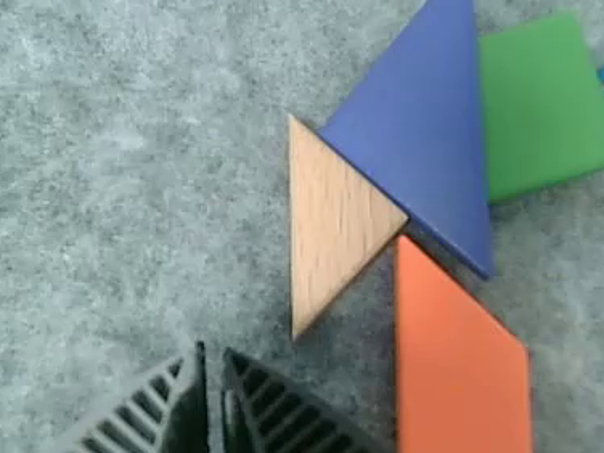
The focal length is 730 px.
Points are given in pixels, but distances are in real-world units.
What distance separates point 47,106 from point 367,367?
0.272 feet

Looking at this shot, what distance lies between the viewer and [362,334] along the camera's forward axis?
142 millimetres

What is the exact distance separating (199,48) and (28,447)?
8.8 cm

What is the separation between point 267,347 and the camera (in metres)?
0.14

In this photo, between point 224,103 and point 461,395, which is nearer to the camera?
point 461,395

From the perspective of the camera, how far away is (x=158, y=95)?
0.15 metres

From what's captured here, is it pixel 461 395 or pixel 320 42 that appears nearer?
pixel 461 395

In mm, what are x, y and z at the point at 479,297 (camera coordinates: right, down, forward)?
(35, 14, 145)

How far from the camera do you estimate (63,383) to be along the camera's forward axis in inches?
5.31

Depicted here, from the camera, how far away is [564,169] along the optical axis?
0.14m

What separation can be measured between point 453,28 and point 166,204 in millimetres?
64

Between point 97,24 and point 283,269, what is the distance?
0.213ft

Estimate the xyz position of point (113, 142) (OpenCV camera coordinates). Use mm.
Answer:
(-38, -17, 148)

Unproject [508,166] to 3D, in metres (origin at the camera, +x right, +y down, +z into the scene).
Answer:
(0.040, -0.011, 0.144)

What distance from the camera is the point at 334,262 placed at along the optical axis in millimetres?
135

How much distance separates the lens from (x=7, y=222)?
14.2 centimetres

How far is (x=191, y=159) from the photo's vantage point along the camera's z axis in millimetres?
148

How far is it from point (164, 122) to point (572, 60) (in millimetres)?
82

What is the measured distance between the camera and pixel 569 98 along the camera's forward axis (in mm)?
148

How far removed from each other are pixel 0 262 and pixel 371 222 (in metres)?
0.07
